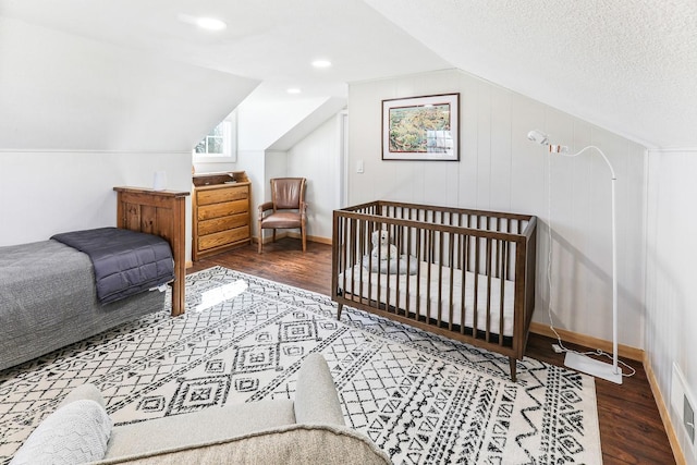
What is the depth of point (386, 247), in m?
3.008
